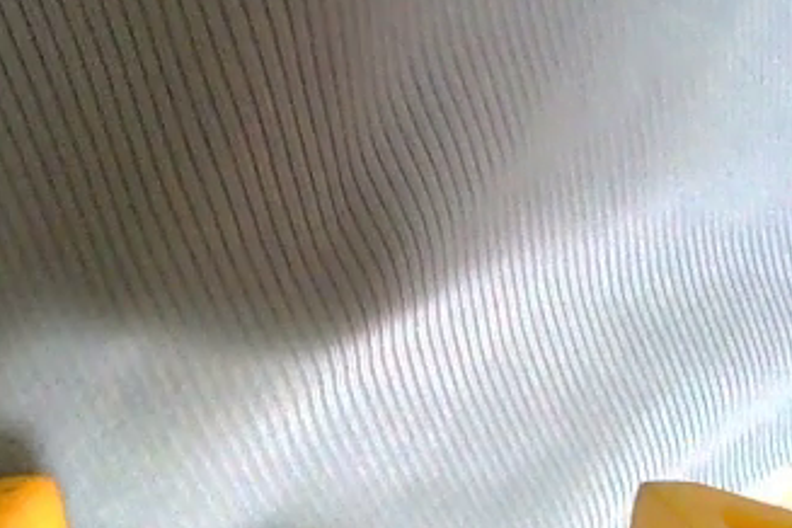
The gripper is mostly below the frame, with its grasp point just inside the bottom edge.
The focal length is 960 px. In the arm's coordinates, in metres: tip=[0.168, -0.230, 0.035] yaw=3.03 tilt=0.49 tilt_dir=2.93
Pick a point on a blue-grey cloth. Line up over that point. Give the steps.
Blue-grey cloth: at (354, 81)
Where the gripper would land: (260, 398)
Error right in the image ≈ 0.013 m
Error up in the image ≈ 0.037 m
Image right, in the arm's axes = (cos(yaw), sin(yaw)) = (cos(3.03), sin(3.03)) = (-0.994, 0.111)
Image up, in the arm's axes = (-sin(yaw), cos(yaw)) = (-0.111, -0.994)
Move = error right * image right + error up * image up = 0.013 * (-0.994, 0.111) + 0.037 * (-0.111, -0.994) = (-0.017, -0.035) m
New position = tip + move = (0.168, -0.230) + (-0.017, -0.035) = (0.151, -0.265) m
Distance to move = sqrt((-0.017)^2 + (-0.035)^2) = 0.039 m
Lined up before the move (within 0.02 m)? 0.039 >= 0.02, so no
